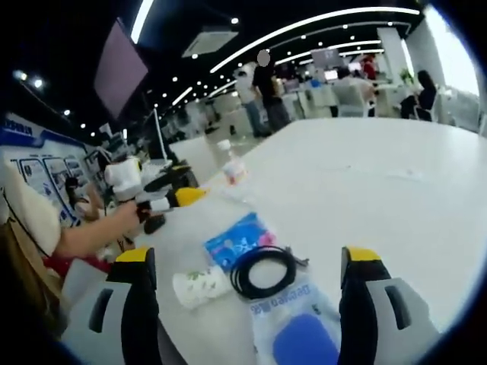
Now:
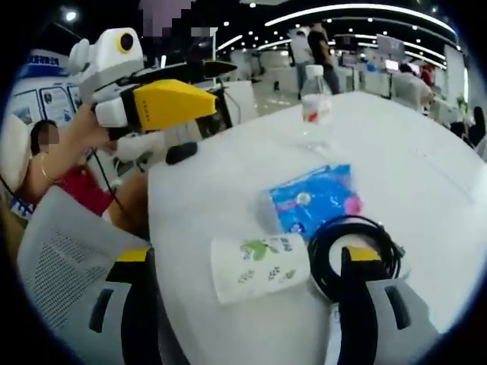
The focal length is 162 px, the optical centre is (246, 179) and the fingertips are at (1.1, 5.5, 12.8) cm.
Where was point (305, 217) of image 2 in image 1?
[231, 254]
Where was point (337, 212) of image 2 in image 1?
[252, 246]
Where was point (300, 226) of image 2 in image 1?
[227, 260]
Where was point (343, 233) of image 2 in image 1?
[256, 259]
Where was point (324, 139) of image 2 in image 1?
[250, 190]
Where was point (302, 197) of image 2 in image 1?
[227, 242]
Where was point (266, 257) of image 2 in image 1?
[198, 278]
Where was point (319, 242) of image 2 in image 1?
[238, 268]
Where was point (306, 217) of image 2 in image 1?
[231, 253]
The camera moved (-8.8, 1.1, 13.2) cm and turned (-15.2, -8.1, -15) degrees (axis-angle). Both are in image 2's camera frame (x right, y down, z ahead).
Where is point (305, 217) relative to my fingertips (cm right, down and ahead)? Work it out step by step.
Same point in image 1: (231, 254)
Lens distortion: too large to triangulate
Depth ≈ 18.5 cm
Right of the camera ≈ 7.2 cm
Down from the camera ≈ 4.7 cm
From the fingertips = (right, down, depth) - fingertips = (7.2, 4.7, 18.5) - (1.1, 5.5, 12.8) = (6.1, -0.8, 5.7) cm
Between the fingers? no
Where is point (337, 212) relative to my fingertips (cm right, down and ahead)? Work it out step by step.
Same point in image 1: (252, 246)
Lens distortion: too large to triangulate
Depth ≈ 18.3 cm
Right of the camera ≈ 11.7 cm
Down from the camera ≈ 4.3 cm
From the fingertips = (right, down, depth) - fingertips = (11.7, 4.3, 18.3) - (1.1, 5.5, 12.8) = (10.6, -1.2, 5.5) cm
Between the fingers? no
